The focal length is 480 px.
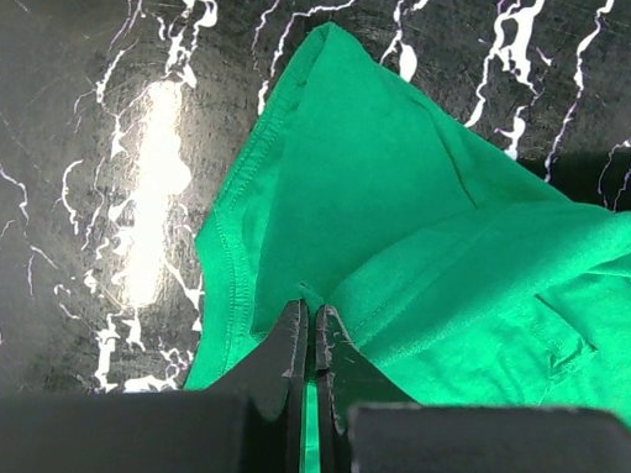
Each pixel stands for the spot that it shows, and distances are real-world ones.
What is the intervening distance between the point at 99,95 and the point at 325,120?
10.9 cm

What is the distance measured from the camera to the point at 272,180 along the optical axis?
0.820ft

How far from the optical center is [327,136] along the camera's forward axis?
9.38 inches

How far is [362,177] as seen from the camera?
244mm

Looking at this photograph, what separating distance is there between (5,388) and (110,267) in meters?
0.106

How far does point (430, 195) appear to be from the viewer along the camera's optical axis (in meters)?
0.248

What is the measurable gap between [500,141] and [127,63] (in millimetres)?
192

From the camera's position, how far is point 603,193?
0.274m

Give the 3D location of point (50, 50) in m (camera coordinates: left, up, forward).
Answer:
(0.122, 0.086, 0.224)

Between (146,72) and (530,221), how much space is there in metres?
0.194

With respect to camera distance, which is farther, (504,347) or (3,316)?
(504,347)

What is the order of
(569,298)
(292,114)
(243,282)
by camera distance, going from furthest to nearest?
(569,298), (243,282), (292,114)

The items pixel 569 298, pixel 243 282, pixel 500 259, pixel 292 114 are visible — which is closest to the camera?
pixel 500 259

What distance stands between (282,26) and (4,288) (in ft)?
0.666

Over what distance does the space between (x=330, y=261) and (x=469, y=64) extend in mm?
121

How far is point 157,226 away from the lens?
258 mm

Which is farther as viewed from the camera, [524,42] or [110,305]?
[110,305]

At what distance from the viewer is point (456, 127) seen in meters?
0.246

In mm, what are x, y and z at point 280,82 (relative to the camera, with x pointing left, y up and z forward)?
(17, 74, 235)

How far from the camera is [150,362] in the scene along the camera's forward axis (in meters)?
0.287

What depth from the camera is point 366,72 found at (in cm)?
23.2

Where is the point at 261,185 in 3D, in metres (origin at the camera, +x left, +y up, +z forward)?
(0.028, 0.026, 0.251)

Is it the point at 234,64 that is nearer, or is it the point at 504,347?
the point at 234,64
